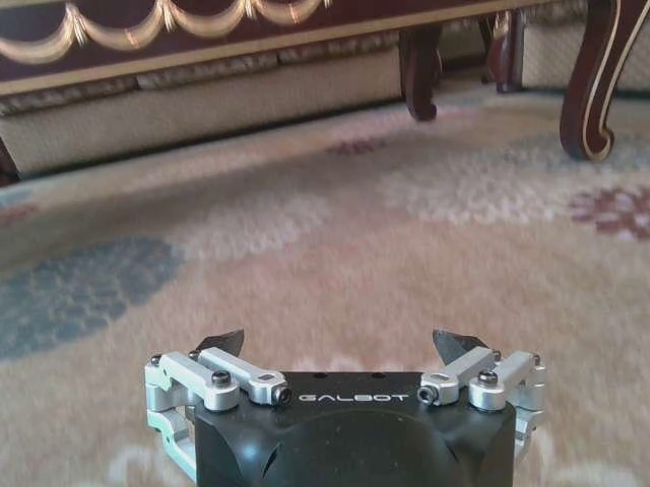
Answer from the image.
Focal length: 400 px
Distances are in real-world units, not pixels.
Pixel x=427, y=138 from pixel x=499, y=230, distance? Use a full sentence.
Pixel x=427, y=138 and pixel x=499, y=230 sit about 65.3 centimeters from each other.
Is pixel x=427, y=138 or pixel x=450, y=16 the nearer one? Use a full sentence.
Of pixel x=427, y=138 and pixel x=450, y=16, the camera is closer to pixel x=450, y=16.
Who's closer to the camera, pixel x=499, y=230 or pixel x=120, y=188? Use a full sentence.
Weighing pixel x=499, y=230 against pixel x=120, y=188 for camera distance, the nearer is pixel x=499, y=230.
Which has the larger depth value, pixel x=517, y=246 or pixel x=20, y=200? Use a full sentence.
Given pixel x=517, y=246 and pixel x=20, y=200, the farther one from the lens is pixel x=20, y=200.
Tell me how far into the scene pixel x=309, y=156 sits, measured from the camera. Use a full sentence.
The distance from the camera to pixel x=309, y=156 is 122.0 centimeters.
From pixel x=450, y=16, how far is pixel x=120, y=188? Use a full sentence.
As the crow flies, pixel x=450, y=16 to pixel x=120, y=188 is 106.2 centimeters.
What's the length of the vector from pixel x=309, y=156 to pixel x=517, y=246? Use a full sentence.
A straight line from pixel x=309, y=156 to pixel x=517, y=246 would be 78.1 centimeters long.
